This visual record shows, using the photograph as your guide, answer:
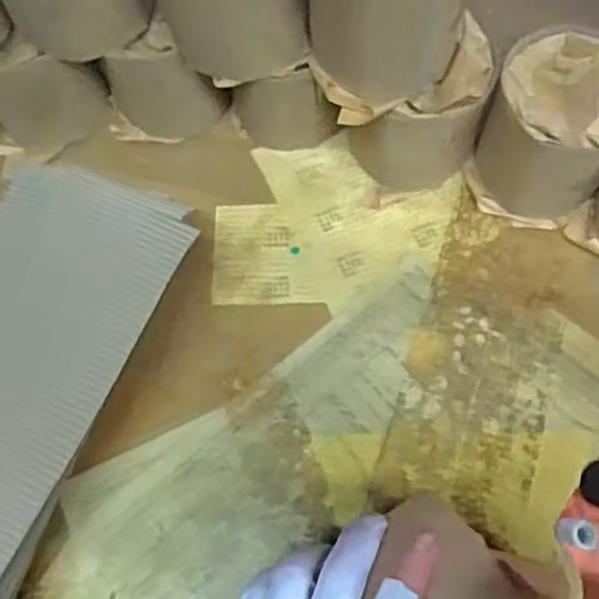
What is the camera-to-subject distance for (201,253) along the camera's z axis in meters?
0.537

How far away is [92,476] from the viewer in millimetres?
473

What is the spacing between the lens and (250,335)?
51.3cm

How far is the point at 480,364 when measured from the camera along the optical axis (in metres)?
0.496

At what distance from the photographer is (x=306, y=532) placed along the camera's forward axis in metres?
0.464

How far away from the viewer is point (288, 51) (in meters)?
0.469

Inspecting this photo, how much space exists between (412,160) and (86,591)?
35.5 cm

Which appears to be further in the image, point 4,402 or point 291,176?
point 291,176

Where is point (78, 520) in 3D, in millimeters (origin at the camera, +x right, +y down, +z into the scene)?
(-140, 140, 468)

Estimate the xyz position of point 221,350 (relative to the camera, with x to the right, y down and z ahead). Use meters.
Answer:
(-0.054, 0.035, 0.506)

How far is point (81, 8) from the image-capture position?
46.2 centimetres

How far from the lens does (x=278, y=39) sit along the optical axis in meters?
0.460

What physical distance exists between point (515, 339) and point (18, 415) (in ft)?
1.082

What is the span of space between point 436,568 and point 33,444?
0.848 feet

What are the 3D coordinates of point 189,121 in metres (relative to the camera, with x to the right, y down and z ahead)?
(-0.092, -0.150, 0.605)

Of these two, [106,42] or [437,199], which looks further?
[437,199]

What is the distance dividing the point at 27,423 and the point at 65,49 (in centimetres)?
24.8

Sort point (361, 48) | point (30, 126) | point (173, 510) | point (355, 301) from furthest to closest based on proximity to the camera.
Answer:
point (30, 126)
point (355, 301)
point (173, 510)
point (361, 48)

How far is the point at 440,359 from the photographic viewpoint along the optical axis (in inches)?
19.63

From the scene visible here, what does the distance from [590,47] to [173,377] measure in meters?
0.363

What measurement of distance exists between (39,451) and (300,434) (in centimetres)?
16.5

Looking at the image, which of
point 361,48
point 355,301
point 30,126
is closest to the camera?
point 361,48

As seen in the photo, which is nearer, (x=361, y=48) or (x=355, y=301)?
(x=361, y=48)
